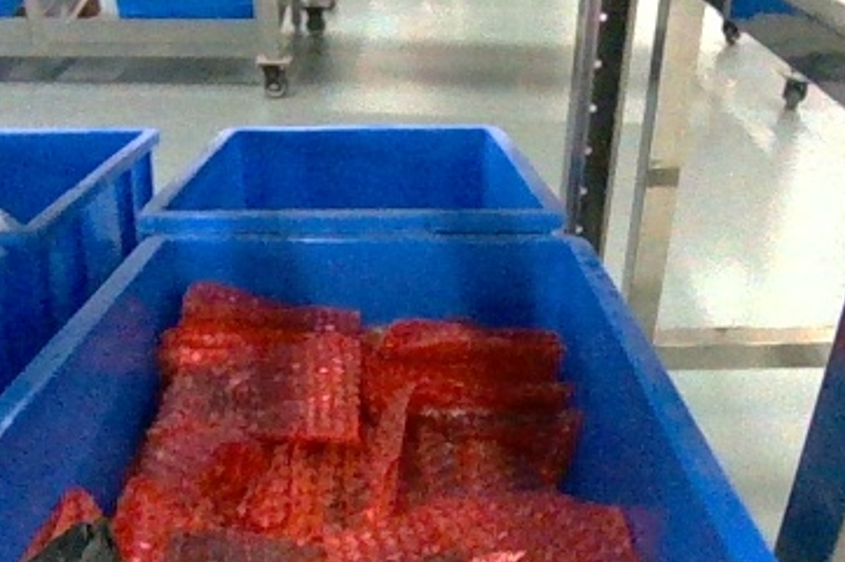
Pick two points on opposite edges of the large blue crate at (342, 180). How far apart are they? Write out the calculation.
Actual size ≈ 34.6 cm
Edges: (174, 182), (539, 179)
Size in pixels = √((539 − 174)² + (182 − 179)²) = 365 px
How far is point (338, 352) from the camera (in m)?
0.675
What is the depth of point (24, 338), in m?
0.758
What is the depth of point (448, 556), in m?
0.469
